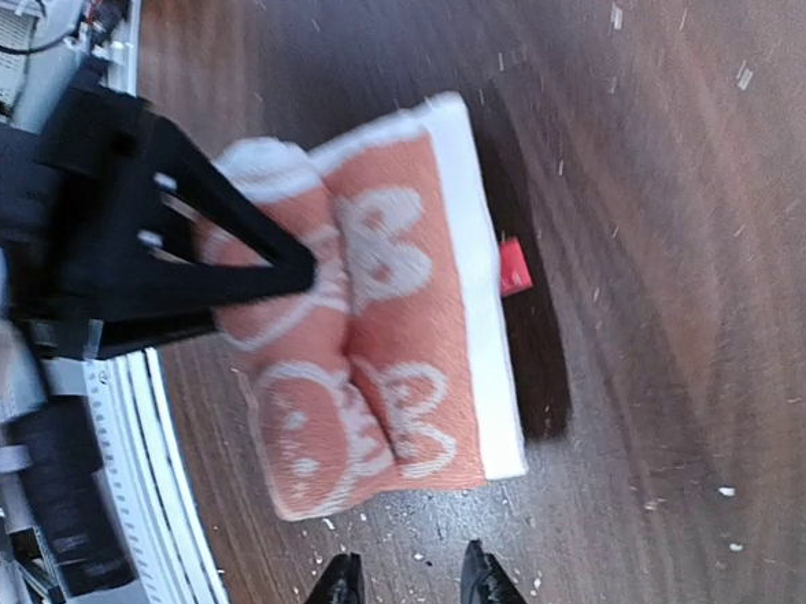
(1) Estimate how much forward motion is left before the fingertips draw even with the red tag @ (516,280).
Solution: About 3.0 in along the axis.
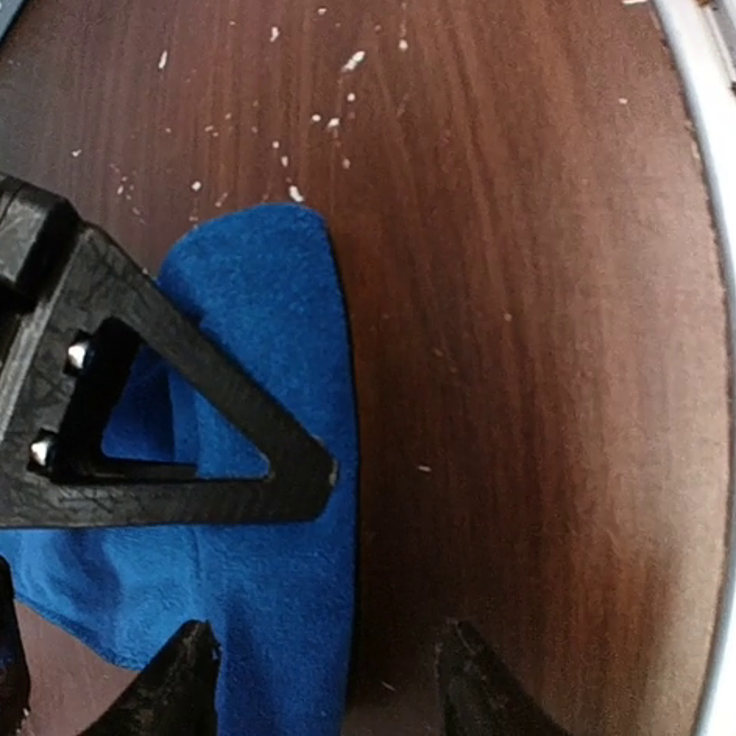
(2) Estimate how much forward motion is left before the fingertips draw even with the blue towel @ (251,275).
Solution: About 2.4 in along the axis.
